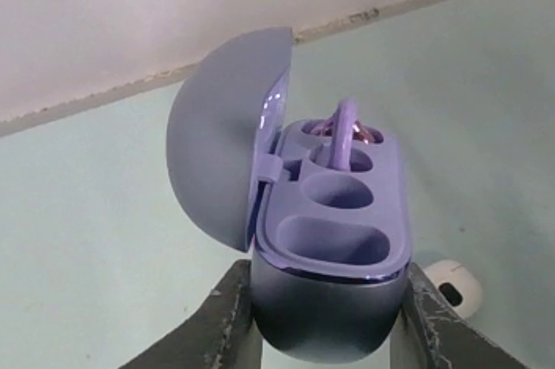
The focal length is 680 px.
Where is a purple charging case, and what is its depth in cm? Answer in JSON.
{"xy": [319, 219], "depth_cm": 11.7}
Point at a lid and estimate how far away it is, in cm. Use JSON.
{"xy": [227, 112], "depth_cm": 11.4}
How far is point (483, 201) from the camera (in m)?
0.55
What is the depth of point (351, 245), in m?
0.12
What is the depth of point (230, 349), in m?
0.10
